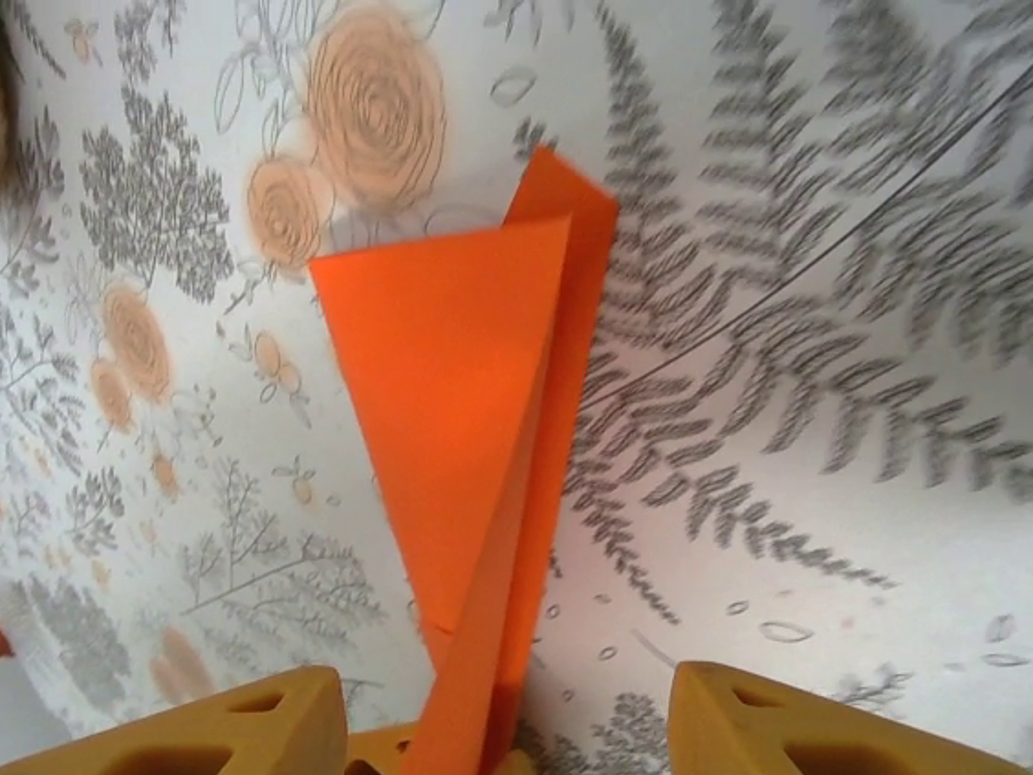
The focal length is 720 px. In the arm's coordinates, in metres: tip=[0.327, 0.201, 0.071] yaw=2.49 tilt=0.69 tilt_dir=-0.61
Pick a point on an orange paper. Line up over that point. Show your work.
Orange paper: at (458, 330)
Going straight down, the gripper lands at: (709, 508)
Error right in the image ≈ -0.051 m
Error up in the image ≈ 0.026 m
Image right, in the arm's axes = (cos(yaw), sin(yaw)) = (cos(2.49), sin(2.49)) = (-0.795, 0.606)
Image up, in the arm's axes = (-sin(yaw), cos(yaw)) = (-0.606, -0.795)
Move = error right · image right + error up · image up = -0.051 · (-0.795, 0.606) + 0.026 · (-0.606, -0.795) = (0.025, -0.052) m
Target = tip + move = (0.327, 0.201) + (0.025, -0.052) = (0.352, 0.149) m
Distance to move = √(0.025² + (-0.052)²) = 0.058 m
Already lined up (within 0.02 m)? 0.058 ≥ 0.02, so no
